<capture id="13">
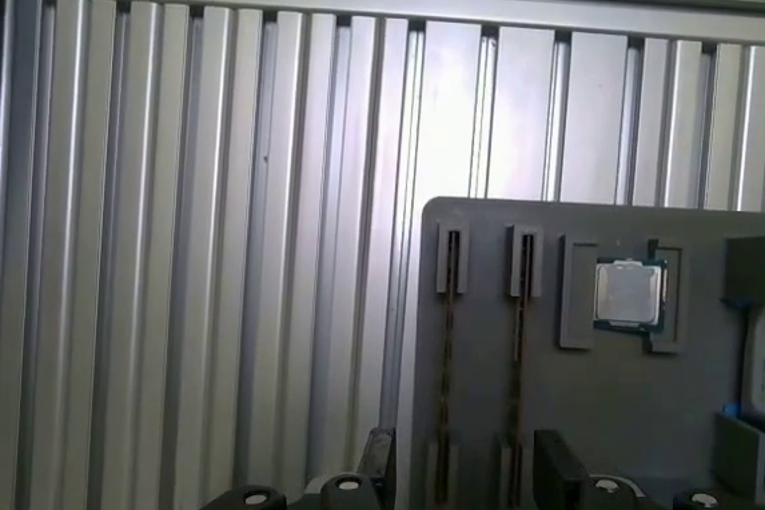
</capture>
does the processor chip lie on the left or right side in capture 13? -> Right.
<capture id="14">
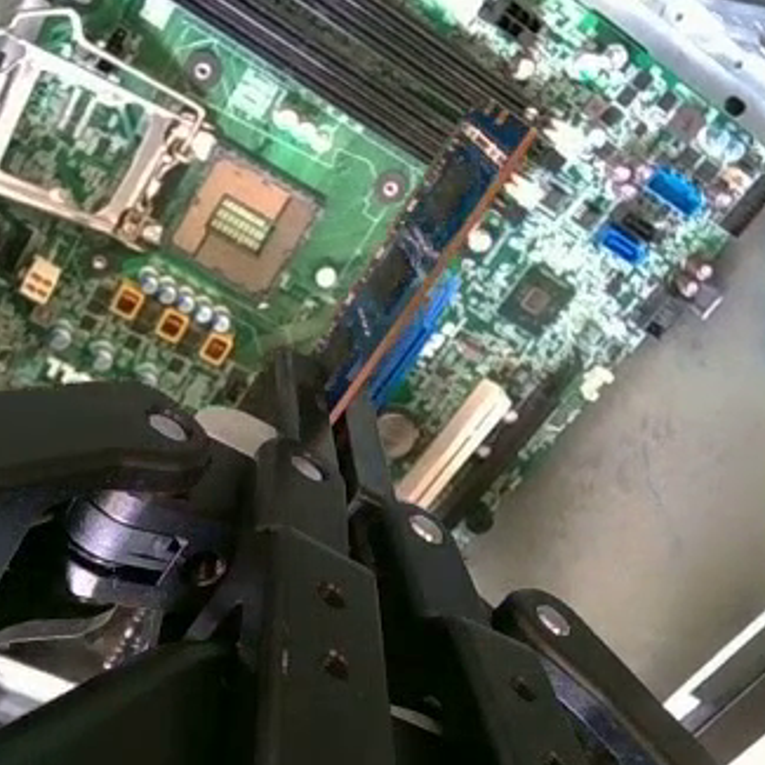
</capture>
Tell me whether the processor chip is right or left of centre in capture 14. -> Left.
